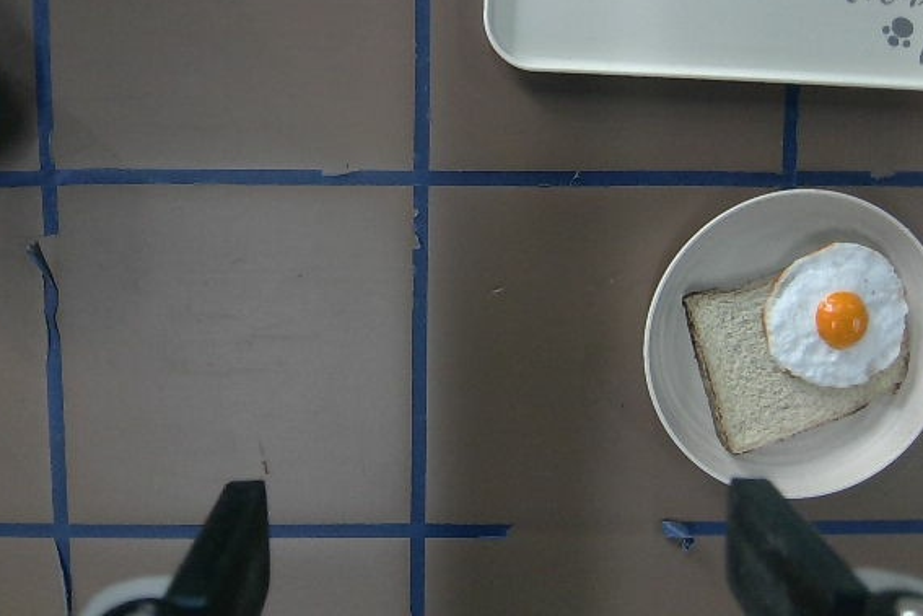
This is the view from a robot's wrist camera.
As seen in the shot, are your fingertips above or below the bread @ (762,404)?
below
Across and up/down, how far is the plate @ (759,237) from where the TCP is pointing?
right: 19.6 centimeters, up: 1.4 centimeters
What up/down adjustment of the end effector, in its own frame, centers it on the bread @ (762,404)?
down: 9.3 centimeters
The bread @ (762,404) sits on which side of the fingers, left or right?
right
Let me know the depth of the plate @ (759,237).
roughly 48.7 centimeters
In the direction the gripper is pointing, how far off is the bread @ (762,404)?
roughly 32.0 centimeters
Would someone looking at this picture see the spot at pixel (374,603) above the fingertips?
no
